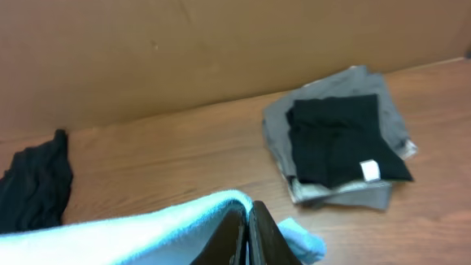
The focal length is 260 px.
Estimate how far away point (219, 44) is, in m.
0.614
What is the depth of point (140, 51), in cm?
60.9
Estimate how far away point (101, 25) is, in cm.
54.4
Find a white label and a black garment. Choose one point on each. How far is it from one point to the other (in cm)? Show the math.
White label: at (368, 166), depth ≈ 48.3 cm
Black garment: at (29, 195), depth ≈ 72.6 cm
Gap in the image plane ≈ 83.7 cm
Depth gap = 72.6 - 48.3 = 24.3 cm
Total distance = √(gap in the image plane² + depth gap²) = √(83.7² + 24.3²) = 87.2 cm
